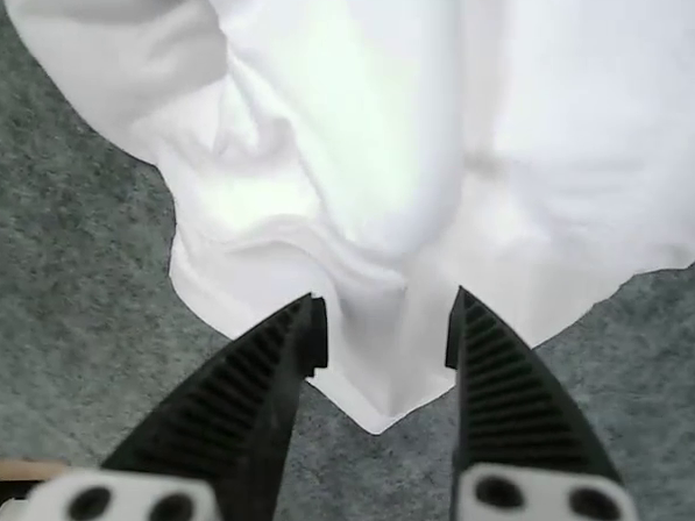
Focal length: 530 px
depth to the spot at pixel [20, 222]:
17.9 centimetres.
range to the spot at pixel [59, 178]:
17.0 centimetres.
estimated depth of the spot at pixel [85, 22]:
12.4 centimetres.
